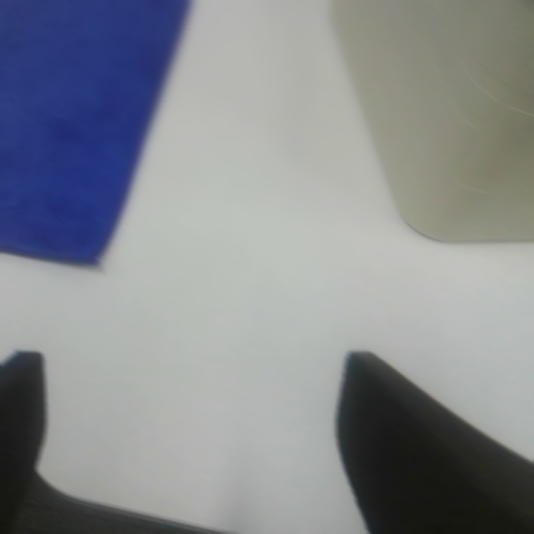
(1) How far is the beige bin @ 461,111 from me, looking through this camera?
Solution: Approximately 318 mm.
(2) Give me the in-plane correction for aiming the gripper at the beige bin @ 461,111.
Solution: Right 156 mm and up 31 mm.
